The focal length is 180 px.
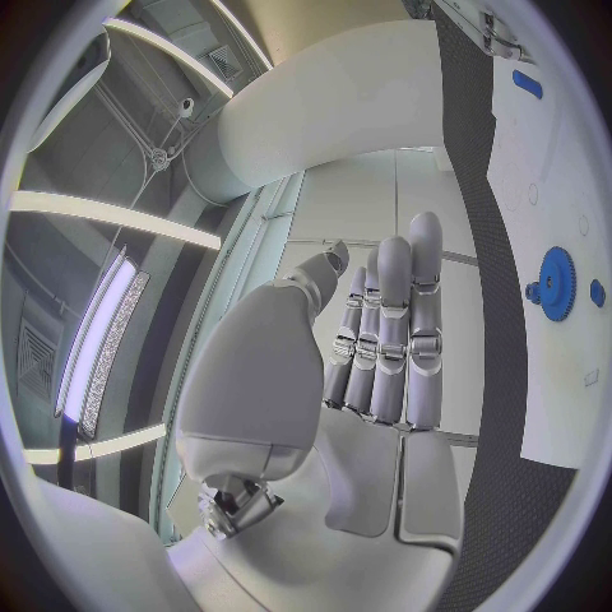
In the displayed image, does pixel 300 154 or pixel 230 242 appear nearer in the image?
pixel 300 154

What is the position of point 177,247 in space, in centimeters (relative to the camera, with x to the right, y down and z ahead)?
(-155.6, -57.3, 168.8)

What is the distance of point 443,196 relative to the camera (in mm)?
1141

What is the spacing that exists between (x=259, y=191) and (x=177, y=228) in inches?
44.64

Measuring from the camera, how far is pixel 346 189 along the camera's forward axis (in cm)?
155.3

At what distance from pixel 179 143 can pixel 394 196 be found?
2.440 m

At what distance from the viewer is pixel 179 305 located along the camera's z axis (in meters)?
1.686

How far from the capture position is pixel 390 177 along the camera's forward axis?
1.396m

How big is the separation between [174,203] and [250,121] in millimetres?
1459

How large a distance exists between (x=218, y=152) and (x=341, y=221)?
51.70 inches

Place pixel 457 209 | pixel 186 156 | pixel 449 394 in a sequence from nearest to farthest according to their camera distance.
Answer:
pixel 449 394, pixel 457 209, pixel 186 156

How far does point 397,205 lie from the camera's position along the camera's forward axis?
1288mm

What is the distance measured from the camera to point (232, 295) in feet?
6.056

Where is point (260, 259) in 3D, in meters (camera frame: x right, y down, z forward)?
(-0.531, -0.433, 1.865)

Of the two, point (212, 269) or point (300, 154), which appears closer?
point (300, 154)

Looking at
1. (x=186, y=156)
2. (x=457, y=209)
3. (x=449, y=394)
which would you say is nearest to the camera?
(x=449, y=394)

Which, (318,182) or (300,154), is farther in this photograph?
(318,182)

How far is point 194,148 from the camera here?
4.525 ft

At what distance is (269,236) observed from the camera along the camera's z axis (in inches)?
75.72

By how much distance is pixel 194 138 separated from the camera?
53.41 inches

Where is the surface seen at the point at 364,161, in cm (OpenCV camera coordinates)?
(60.3, -128.1, 159.0)

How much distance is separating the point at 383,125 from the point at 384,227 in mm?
635

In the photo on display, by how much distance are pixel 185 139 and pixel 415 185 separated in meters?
2.539
